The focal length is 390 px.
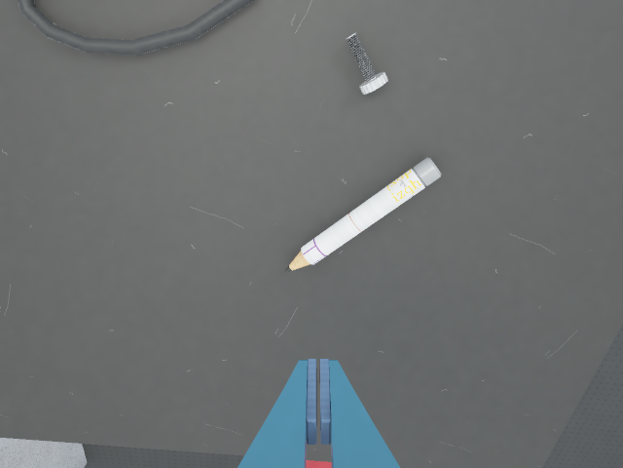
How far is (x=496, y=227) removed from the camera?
206mm

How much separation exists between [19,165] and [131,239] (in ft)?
0.207

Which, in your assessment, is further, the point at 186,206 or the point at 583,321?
the point at 583,321

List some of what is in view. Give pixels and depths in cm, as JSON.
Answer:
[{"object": "bolt", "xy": [366, 67], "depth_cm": 16.5}, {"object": "marker", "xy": [367, 214], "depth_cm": 19.2}]

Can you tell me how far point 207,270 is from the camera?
0.728ft

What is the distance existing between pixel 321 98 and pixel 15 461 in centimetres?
138.1

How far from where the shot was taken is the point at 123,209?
0.206 metres

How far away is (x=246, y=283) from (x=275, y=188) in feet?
0.198

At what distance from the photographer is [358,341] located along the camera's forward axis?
243 mm

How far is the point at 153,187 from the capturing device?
0.200m

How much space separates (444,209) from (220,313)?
140mm

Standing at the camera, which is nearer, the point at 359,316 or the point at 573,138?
the point at 573,138

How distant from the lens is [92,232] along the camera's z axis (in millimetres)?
213

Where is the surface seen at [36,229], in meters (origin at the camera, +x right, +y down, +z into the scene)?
(-0.148, -0.002, 0.213)

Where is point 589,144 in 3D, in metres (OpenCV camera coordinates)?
(0.131, -0.042, 0.185)

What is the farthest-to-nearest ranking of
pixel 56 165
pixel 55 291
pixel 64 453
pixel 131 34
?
pixel 64 453 → pixel 55 291 → pixel 56 165 → pixel 131 34

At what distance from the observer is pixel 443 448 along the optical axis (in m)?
0.286

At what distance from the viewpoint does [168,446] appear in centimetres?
29.3
